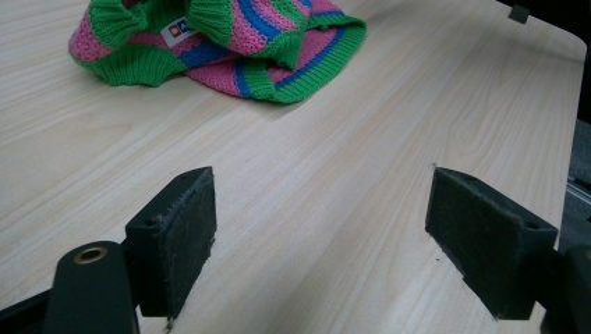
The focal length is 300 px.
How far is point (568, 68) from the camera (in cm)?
31.2
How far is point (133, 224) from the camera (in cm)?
6.4
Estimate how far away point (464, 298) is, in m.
0.147
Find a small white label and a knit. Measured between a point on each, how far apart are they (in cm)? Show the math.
Small white label: at (177, 31), depth ≈ 18.9 cm
Knit: at (264, 49), depth ≈ 19.0 cm
Difference in the image plane ≈ 5.5 cm
Depth difference = 19.0 - 18.9 = 0.1 cm
Distance = √(difference in the image plane² + depth difference²) = √(5.5² + 0.1²) = 5.5 cm
